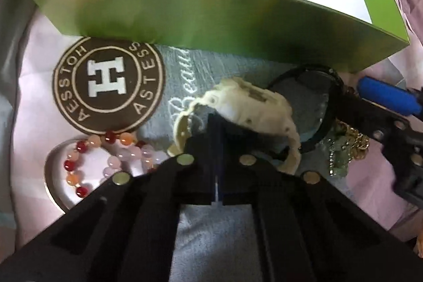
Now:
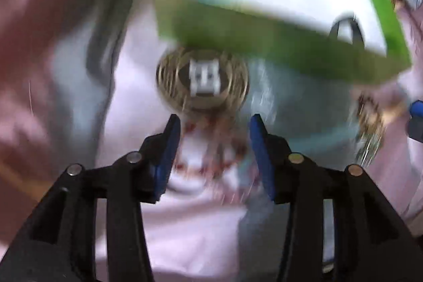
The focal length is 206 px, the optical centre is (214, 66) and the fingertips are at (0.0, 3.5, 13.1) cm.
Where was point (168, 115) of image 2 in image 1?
[65, 126]
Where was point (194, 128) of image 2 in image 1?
[93, 141]
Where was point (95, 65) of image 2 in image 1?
out of view
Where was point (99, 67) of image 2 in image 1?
[1, 76]
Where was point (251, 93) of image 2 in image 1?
[169, 90]
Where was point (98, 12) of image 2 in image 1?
out of view
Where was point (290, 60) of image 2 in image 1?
[228, 41]
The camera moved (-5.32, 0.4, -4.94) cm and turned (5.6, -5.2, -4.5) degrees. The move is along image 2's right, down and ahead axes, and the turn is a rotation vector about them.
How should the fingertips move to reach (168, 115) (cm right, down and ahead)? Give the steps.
Same point in image 1: (65, 126)
Lens distortion: too large to triangulate
Estimated depth ≈ 15.6 cm
Right of the camera = (x − centre x) × depth / focal length = (168 − 214) × 15.6 / 206 = -3.5 cm
Down from the camera = (y − centre y) × depth / focal length = (115 − 66) × 15.6 / 206 = 3.7 cm
Offset = (right, down, depth) − fingertips = (-3.5, 3.7, 15.6) − (0.0, 3.5, 13.1) = (-3.5, 0.2, 2.5) cm
Between the fingers? no
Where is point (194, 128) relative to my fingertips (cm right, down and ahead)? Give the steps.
Same point in image 1: (93, 141)
Lens distortion: too large to triangulate
Estimated depth ≈ 15.6 cm
Right of the camera = (x − centre x) × depth / focal length = (194 − 214) × 15.6 / 206 = -1.5 cm
Down from the camera = (y − centre y) × depth / focal length = (128 − 66) × 15.6 / 206 = 4.7 cm
Offset = (right, down, depth) − fingertips = (-1.5, 4.7, 15.6) − (0.0, 3.5, 13.1) = (-1.5, 1.2, 2.5) cm
Between the fingers? no
